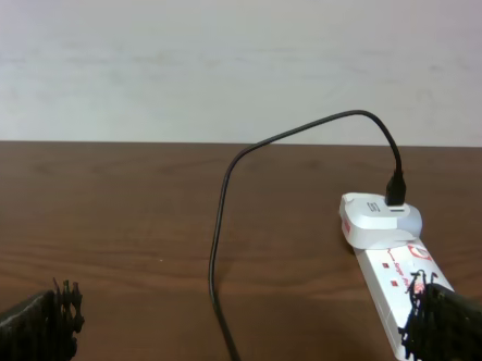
How far are the pincers' tips from the socket at pixel <394, 275> in cm? Just the number.
Answer: 25.4
